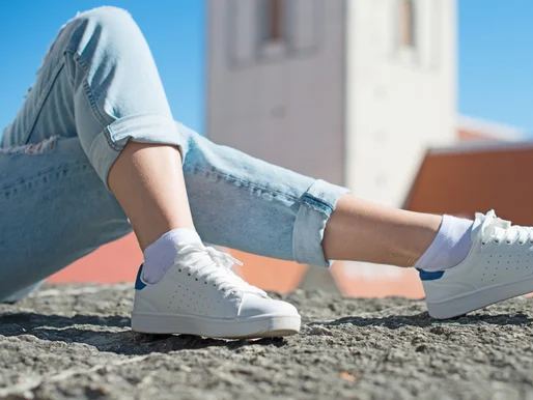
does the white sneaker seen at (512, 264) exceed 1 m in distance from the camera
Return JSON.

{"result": true}

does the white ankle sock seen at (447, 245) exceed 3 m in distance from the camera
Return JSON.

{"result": false}

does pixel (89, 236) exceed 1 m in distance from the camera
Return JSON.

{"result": true}

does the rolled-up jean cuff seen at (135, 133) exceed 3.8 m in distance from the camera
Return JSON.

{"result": false}

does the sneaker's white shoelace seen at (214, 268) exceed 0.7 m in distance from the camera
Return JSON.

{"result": true}

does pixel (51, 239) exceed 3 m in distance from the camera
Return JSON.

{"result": false}

